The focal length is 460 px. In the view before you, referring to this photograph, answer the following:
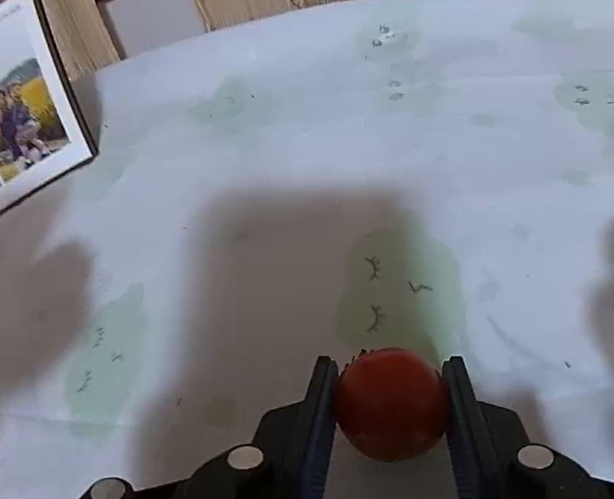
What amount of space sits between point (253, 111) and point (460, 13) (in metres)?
0.17

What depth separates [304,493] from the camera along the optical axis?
7.4 centimetres

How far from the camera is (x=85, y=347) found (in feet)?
0.61

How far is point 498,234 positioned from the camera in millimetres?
163

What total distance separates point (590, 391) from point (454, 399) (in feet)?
0.17

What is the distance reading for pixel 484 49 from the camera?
0.26 m

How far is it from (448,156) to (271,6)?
45.3cm

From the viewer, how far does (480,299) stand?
0.15 metres

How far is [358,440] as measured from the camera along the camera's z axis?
0.11 m

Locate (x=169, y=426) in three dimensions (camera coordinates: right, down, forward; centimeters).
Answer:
(-5.0, 6.1, 14.8)

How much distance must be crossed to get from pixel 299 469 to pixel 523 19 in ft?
1.06

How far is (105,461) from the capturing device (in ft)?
0.48

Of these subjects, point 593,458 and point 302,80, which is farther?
point 302,80

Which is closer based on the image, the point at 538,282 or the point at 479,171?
the point at 538,282

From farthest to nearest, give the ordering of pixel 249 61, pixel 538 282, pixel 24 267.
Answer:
pixel 249 61, pixel 24 267, pixel 538 282

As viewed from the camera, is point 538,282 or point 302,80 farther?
point 302,80

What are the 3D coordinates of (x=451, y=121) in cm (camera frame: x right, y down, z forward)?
(7.1, -6.5, 21.7)

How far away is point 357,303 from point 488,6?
0.26 m

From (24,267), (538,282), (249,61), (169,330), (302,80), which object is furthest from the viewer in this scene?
(249,61)

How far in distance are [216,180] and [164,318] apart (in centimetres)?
8.4

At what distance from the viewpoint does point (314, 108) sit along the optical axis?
258 millimetres

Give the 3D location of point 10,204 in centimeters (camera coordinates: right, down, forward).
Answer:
(-23.3, -3.5, 30.4)

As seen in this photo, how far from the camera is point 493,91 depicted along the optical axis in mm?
227
